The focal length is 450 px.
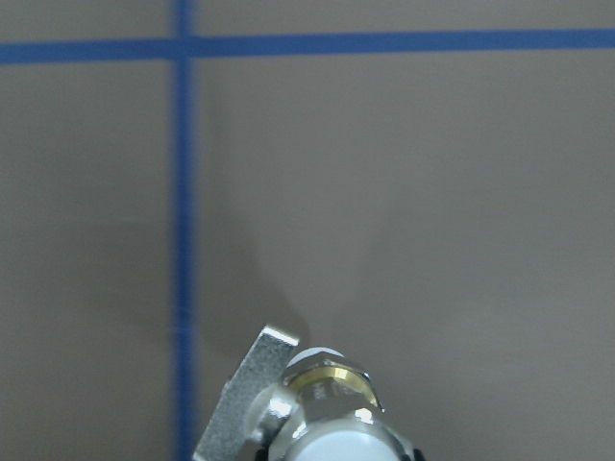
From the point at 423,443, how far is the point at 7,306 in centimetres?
22.8

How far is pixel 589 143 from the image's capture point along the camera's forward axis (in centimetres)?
23.2

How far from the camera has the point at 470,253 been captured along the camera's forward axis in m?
0.233

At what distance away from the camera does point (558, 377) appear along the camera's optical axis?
0.240 m

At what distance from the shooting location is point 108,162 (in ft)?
0.733

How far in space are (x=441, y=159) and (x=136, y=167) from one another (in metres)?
0.155

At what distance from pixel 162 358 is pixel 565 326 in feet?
0.700

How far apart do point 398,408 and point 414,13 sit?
20.5 centimetres

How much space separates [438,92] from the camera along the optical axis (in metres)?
0.227

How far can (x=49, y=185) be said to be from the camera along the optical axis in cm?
22.3

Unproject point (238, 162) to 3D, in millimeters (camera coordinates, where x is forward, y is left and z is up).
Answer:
(225, 35, 35)

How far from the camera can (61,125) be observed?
0.221 m

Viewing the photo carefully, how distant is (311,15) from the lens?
22.3 centimetres

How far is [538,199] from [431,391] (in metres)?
0.116

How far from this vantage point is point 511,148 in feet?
0.755

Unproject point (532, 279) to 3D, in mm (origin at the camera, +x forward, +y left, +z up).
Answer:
(235, -119, -25)

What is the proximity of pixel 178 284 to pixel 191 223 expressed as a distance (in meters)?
0.032

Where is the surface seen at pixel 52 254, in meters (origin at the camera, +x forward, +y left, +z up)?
(0.225, 0.129, -0.011)
